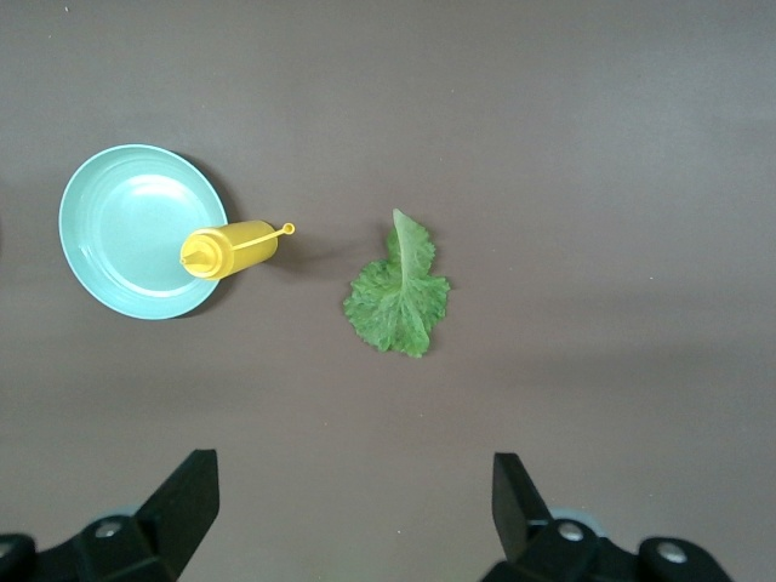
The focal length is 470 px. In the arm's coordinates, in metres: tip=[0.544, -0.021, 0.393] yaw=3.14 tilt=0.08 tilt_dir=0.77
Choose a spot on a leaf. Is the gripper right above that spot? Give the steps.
Leaf: pixel (394, 306)
Where the gripper would land: (397, 287)
Offset right in the picture ≈ -0.004 m
Offset up in the picture ≈ -0.023 m
Picture right, in the arm's axes = (cos(yaw), sin(yaw)) = (cos(3.14), sin(3.14)) = (-1.000, 0.002)
Picture up, in the arm's axes = (-sin(yaw), cos(yaw)) = (-0.002, -1.000)
Move = offset right × picture right + offset up × picture up = -0.004 × (-1.000, 0.002) + (-0.023) × (-0.002, -1.000) = (0.004, 0.023) m
New position = tip + move = (0.544, -0.021) + (0.004, 0.023) = (0.548, 0.002) m
Distance to move = √(0.004² + 0.023²) = 0.023 m
Lined up (within 0.02 m)? 0.023 ≥ 0.02, so no
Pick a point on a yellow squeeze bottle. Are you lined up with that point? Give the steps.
Yellow squeeze bottle: pixel (220, 251)
Where the gripper would land: (397, 287)
Offset right in the picture ≈ -0.149 m
Offset up in the picture ≈ 0.054 m
Picture right, in the arm's axes = (cos(yaw), sin(yaw)) = (cos(3.14), sin(3.14)) = (-1.000, 0.002)
Picture up, in the arm's axes = (-sin(yaw), cos(yaw)) = (-0.002, -1.000)
Move = offset right × picture right + offset up × picture up = -0.149 × (-1.000, 0.002) + 0.054 × (-0.002, -1.000) = (0.149, -0.054) m
New position = tip + move = (0.544, -0.021) + (0.149, -0.054) = (0.693, -0.075) m
Distance to move = √(0.149² + (-0.054)²) = 0.158 m
Lined up (within 0.02 m)? 0.158 ≥ 0.02, so no
